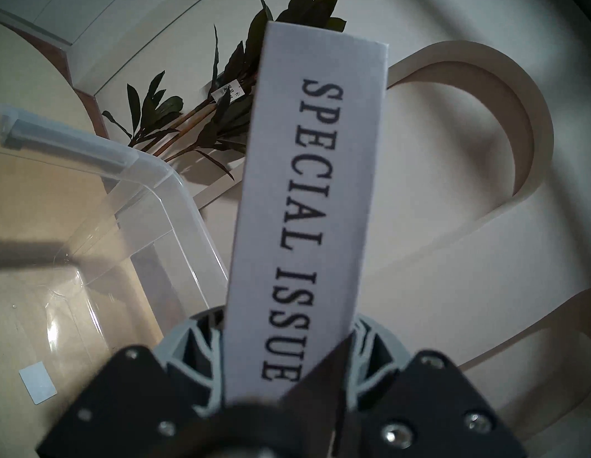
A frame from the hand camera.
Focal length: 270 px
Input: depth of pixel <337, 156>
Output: 8.1 cm
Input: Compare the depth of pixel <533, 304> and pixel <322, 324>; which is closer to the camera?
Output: pixel <322, 324>
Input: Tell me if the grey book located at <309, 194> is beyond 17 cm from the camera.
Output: no
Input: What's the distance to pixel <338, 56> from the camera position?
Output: 7.9 cm
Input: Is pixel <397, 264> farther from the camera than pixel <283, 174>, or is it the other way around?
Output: pixel <397, 264>
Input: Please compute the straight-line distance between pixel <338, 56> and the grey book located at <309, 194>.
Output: 4.4 cm
